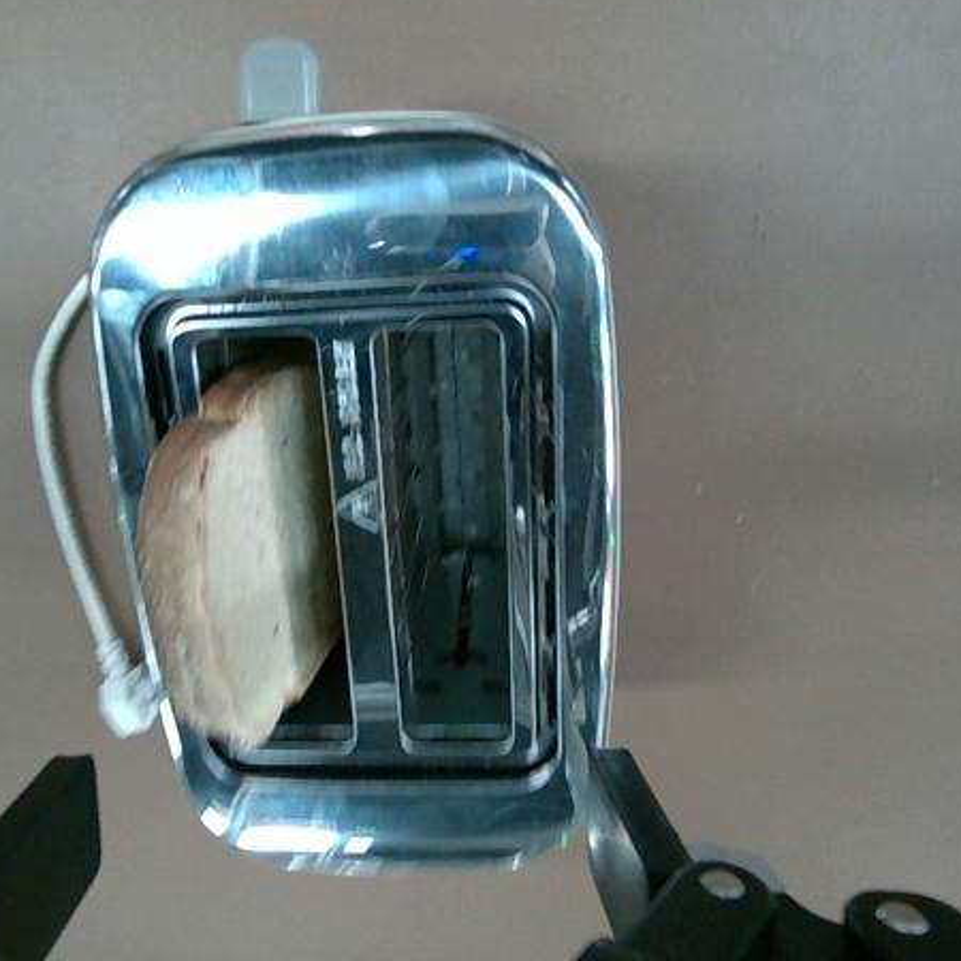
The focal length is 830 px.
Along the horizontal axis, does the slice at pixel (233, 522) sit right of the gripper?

Nope

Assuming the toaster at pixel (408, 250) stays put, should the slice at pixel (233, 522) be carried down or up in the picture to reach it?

Up

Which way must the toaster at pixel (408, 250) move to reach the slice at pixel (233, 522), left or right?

Left

